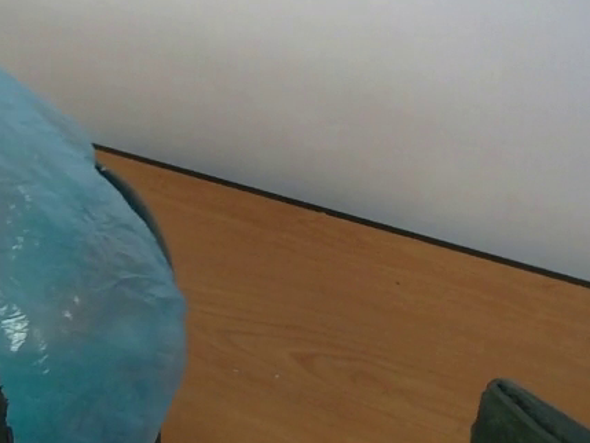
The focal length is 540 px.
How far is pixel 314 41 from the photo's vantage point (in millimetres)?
523

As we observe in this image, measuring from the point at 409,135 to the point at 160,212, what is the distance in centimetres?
28.1

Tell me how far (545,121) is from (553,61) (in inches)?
2.28

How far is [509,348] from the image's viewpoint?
514mm

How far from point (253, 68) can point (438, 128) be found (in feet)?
0.65

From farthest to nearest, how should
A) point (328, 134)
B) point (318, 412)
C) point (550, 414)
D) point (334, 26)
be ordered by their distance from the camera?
point (328, 134), point (334, 26), point (318, 412), point (550, 414)

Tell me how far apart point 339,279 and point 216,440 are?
0.670 feet

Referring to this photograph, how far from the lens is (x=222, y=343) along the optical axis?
483 mm

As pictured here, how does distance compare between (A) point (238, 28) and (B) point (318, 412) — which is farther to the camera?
(A) point (238, 28)

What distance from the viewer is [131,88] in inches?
24.75

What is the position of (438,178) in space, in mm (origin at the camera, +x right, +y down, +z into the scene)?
(148, -46, 582)

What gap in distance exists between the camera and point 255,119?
603 mm

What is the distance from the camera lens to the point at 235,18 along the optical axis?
53.1 centimetres

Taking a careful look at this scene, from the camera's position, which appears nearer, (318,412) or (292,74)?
(318,412)

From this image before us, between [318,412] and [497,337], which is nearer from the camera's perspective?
[318,412]

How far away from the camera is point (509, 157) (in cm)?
54.3

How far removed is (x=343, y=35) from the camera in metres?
0.51

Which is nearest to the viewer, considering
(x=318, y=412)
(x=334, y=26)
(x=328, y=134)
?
(x=318, y=412)

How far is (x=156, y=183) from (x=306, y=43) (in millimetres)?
244

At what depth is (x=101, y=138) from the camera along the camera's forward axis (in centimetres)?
69.9

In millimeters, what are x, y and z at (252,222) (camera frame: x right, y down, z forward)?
(-49, 1, 601)

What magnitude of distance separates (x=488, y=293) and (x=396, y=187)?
0.472 ft

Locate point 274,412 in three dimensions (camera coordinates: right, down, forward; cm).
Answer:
(-1.8, 15.5, 44.2)
